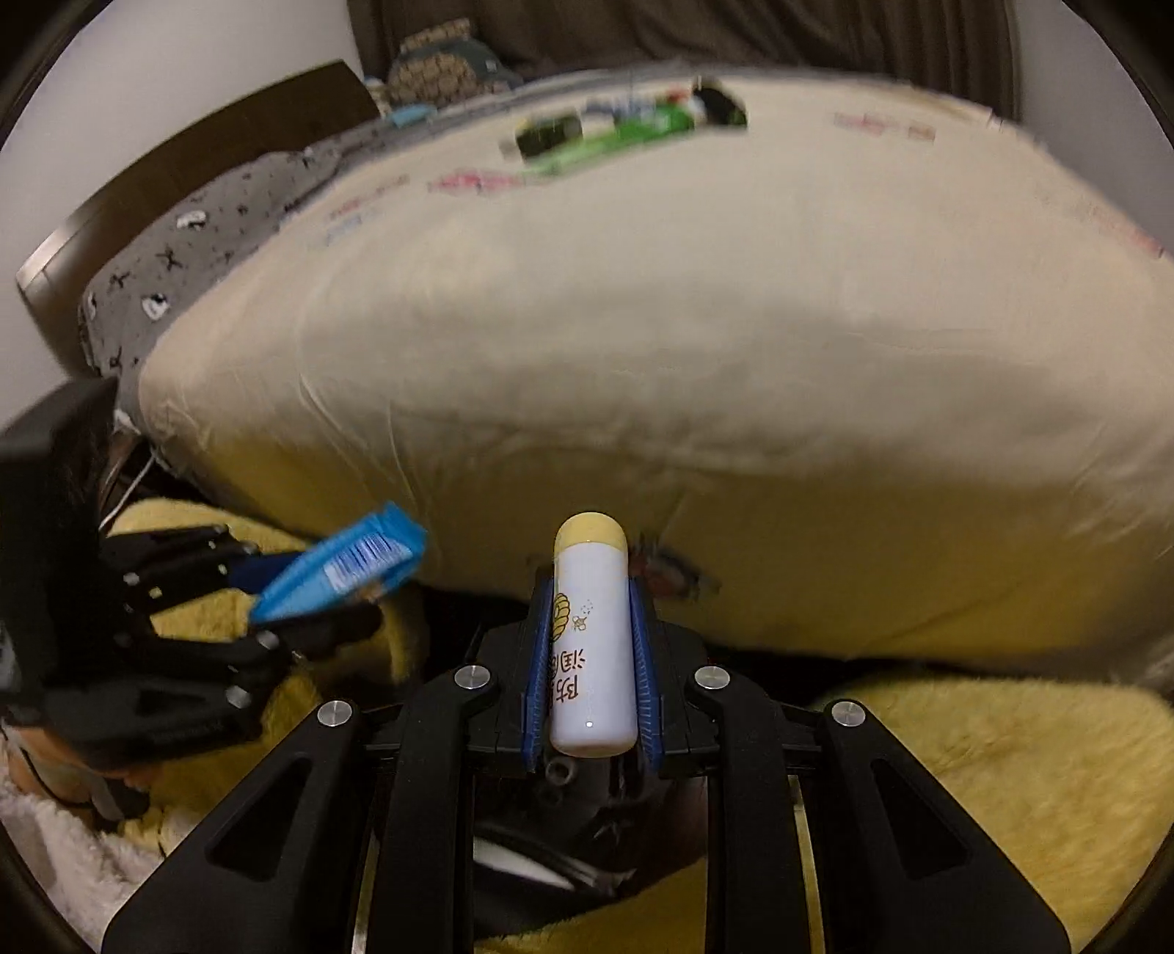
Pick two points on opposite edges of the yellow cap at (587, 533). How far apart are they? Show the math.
Real size: about 1.8 cm
Endpoints: (557, 535), (622, 531)
Size in the image = sqrt((622 - 557)^2 + (535 - 531)^2) = 65 px
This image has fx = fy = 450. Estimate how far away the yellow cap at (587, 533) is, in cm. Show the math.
Distance = focal length * real size / size in the image = 450 * 1.8 / 65 = 12.5 cm
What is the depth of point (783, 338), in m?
0.13
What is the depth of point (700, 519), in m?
0.17
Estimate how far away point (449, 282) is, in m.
0.18
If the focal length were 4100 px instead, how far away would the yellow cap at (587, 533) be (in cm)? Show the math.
Distance = focal length * real size / size in the image = 4100 * 1.8 / 65 = 113.5 cm
